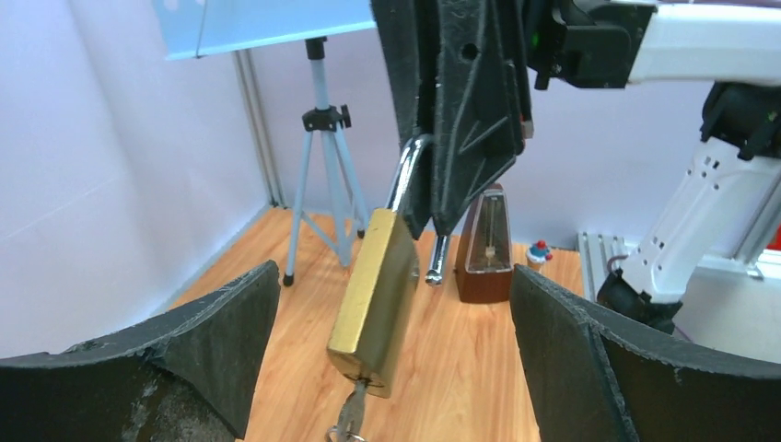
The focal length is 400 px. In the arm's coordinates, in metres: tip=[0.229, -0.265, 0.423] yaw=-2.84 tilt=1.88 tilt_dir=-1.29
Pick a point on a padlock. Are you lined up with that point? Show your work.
Padlock: at (372, 318)
Going straight down, the gripper lands at: (393, 271)
Gap right in the picture ≈ -0.006 m
Gap up in the picture ≈ -0.030 m
Picture right, in the arm's axes = (cos(yaw), sin(yaw)) = (cos(-2.84), sin(-2.84)) = (-0.955, -0.297)
Picture up, in the arm's axes = (-sin(yaw), cos(yaw)) = (0.297, -0.955)
Move = gap right × picture right + gap up × picture up = -0.006 × (-0.955, -0.297) + (-0.030) × (0.297, -0.955) = (-0.003, 0.030) m
Target = tip + move = (0.229, -0.265) + (-0.003, 0.030) = (0.226, -0.235) m
Length of the move = √((-0.003)² + 0.030²) = 0.030 m
Lined up (within 0.02 m)? 0.030 ≥ 0.02, so no
